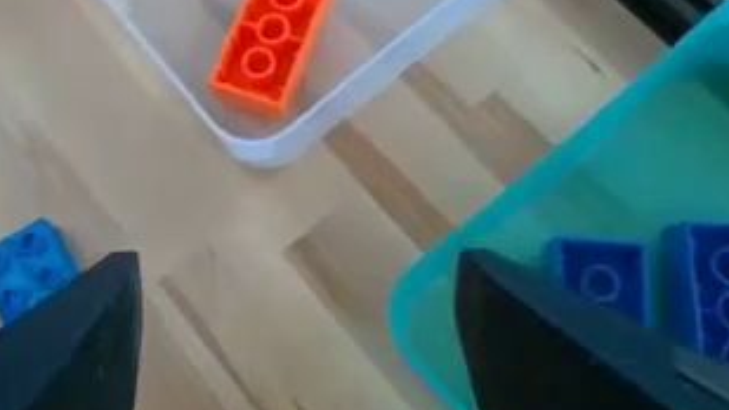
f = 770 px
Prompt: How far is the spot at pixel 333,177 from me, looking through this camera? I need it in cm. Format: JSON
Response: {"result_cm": 32}

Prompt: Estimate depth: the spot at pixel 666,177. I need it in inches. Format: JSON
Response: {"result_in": 13}

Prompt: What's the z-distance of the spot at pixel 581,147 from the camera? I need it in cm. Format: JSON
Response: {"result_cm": 31}

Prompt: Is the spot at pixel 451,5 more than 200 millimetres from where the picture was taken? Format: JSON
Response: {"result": true}

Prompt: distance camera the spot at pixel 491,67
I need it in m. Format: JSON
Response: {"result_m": 0.34}

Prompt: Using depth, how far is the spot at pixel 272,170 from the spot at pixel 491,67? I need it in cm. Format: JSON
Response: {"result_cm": 11}

